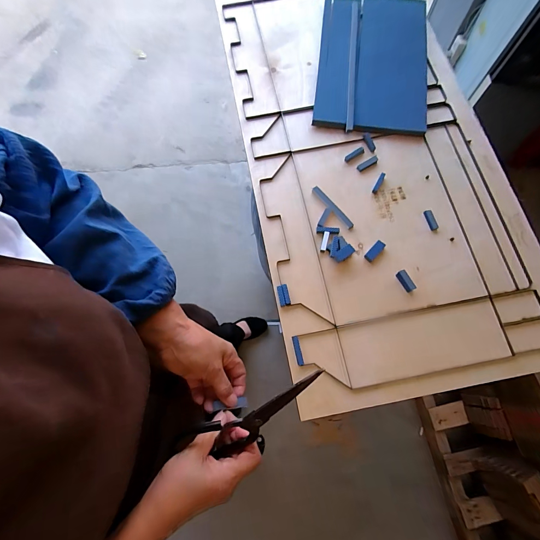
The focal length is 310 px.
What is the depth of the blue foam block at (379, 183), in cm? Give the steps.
Opposite edges: (384, 173), (373, 194)
Real size ~ 4.5 cm
Size in the image = sqrt((384 - 373)**2 + (194 - 173)**2) = 24 px
Depth = focal length * real size / size in the image = 310 * 4.5 / 24 = 58.1 cm
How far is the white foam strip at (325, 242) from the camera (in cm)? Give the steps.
Opposite edges: (327, 231), (322, 251)
Real size ~ 3.8 cm
Size in the image = sqrt((327 - 322)**2 + (251 - 231)**2) = 21 px
Depth = focal length * real size / size in the image = 310 * 3.8 / 21 = 56.1 cm
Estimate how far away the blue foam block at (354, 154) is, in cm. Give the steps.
Opposite edges: (344, 160), (364, 148)
Real size ~ 4.6 cm
Size in the image = sqrt((364 - 344)**2 + (160 - 148)**2) = 23 px
Depth = focal length * real size / size in the image = 310 * 4.6 / 23 = 62.0 cm
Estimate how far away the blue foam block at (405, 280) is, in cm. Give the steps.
Opposite edges: (398, 271), (412, 291)
Real size ~ 4.2 cm
Size in the image = sqrt((412 - 398)**2 + (291 - 271)**2) = 24 px
Depth = focal length * real size / size in the image = 310 * 4.2 / 24 = 54.2 cm
